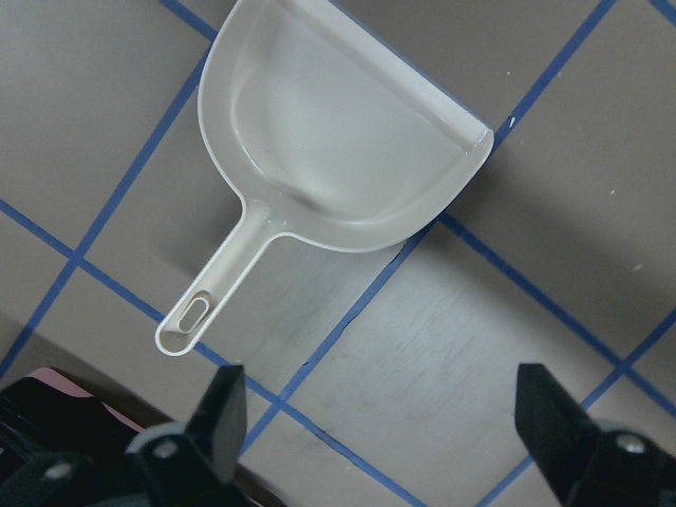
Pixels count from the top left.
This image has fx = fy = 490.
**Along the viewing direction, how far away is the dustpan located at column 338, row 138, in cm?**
43 cm

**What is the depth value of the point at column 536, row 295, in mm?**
460 mm

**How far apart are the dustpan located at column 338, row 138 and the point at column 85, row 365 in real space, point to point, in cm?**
33 cm

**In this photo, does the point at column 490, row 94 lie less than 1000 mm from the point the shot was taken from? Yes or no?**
yes

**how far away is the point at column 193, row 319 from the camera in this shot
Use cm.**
39 cm

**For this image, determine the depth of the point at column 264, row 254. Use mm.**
456 mm

